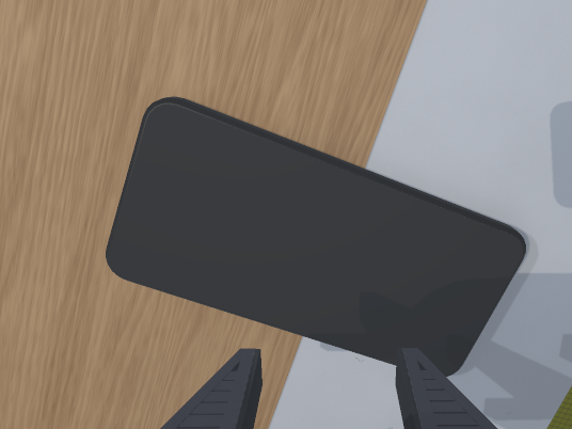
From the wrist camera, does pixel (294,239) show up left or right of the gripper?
left
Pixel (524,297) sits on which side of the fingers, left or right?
right
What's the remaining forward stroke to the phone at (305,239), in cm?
6.0 cm
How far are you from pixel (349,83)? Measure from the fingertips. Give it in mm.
96 mm
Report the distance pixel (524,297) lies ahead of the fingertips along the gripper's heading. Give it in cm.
7.2 cm
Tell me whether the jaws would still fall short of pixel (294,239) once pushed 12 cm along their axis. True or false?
false
